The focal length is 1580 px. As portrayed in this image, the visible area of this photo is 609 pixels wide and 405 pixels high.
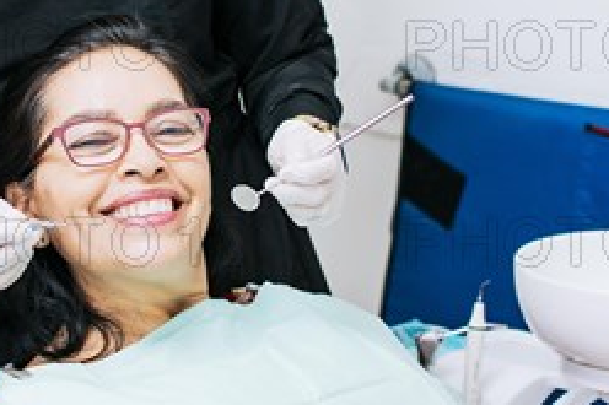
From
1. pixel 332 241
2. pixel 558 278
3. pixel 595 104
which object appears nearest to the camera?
pixel 558 278

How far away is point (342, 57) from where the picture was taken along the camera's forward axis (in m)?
2.40

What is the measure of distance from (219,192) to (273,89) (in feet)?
0.43

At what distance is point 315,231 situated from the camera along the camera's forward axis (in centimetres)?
259

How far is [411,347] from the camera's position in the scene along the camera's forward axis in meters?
1.73

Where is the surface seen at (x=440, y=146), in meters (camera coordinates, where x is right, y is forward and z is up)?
(0.19, 2.23, 0.08)

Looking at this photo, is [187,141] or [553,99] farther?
[553,99]

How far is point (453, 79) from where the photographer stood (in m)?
2.36

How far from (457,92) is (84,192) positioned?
874mm

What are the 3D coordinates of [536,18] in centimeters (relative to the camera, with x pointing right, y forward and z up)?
(32, 221, 26)

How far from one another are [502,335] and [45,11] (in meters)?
0.56

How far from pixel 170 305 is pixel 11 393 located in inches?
8.6

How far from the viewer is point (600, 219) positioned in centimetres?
201

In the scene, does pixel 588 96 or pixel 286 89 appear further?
pixel 588 96

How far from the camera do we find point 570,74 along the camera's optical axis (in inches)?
86.3

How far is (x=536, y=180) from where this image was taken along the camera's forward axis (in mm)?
2084

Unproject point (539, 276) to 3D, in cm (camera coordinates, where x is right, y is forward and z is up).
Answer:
(21, 144, -7)

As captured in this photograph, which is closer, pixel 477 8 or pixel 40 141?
pixel 40 141

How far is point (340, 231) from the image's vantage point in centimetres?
260

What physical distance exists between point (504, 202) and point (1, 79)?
0.79 m

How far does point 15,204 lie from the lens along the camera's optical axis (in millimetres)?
1527

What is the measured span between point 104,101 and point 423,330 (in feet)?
1.58

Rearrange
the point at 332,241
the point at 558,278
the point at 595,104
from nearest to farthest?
the point at 558,278 → the point at 595,104 → the point at 332,241
